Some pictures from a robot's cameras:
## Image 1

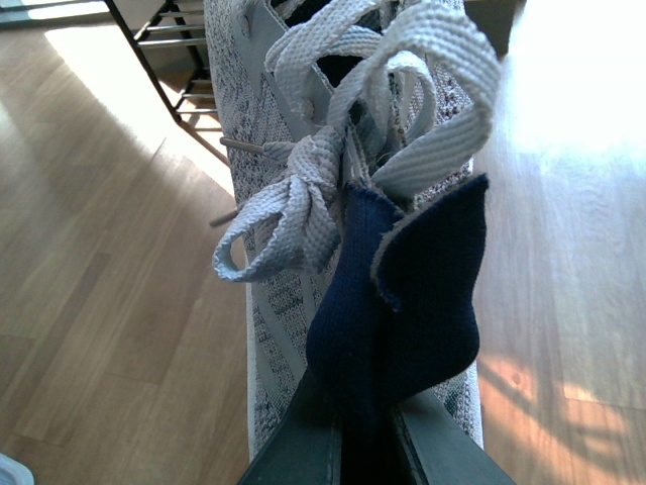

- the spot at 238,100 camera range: 145 mm.
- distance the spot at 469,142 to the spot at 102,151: 1010 mm.
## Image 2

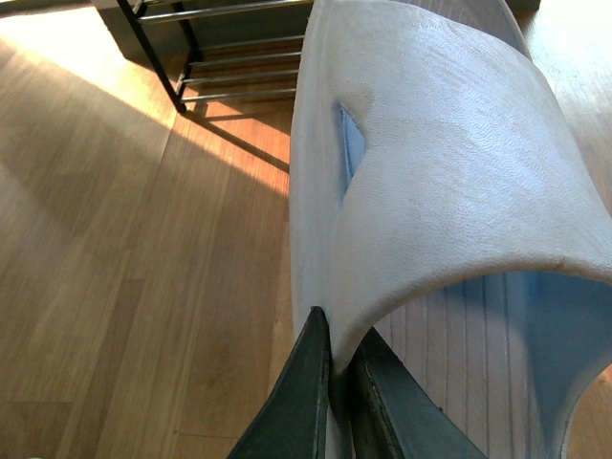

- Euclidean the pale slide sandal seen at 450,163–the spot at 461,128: 10 mm.
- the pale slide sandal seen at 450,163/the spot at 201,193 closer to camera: The pale slide sandal seen at 450,163.
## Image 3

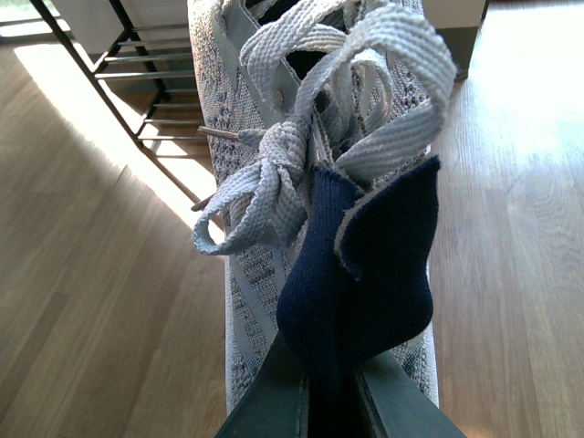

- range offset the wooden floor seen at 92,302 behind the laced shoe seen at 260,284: 545 mm.
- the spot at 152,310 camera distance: 622 mm.
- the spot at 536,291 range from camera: 535 mm.
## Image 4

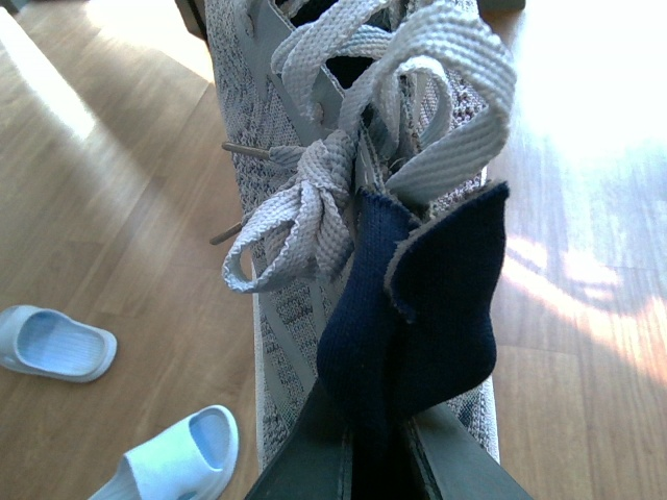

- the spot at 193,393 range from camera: 580 mm.
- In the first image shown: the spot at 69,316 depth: 695 mm.
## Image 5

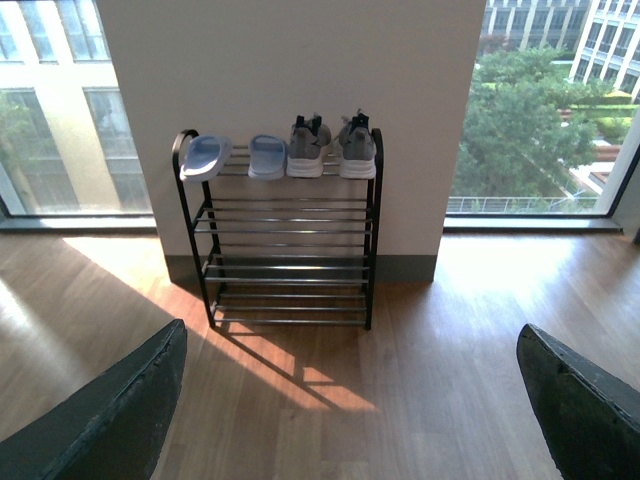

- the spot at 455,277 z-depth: 1379 mm.
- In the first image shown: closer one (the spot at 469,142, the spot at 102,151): The spot at 469,142.
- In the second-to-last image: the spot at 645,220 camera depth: 610 mm.
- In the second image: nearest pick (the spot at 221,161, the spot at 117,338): The spot at 117,338.
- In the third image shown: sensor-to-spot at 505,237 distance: 596 mm.
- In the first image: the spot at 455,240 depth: 60 mm.
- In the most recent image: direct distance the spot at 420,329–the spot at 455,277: 309 mm.
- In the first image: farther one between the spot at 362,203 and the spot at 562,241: The spot at 562,241.
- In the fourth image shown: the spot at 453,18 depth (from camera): 66 mm.
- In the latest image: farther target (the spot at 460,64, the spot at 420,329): The spot at 420,329.
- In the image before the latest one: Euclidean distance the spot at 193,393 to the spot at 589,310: 554 mm.
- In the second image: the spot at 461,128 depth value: 79 mm.
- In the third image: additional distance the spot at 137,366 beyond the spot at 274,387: 509 mm.
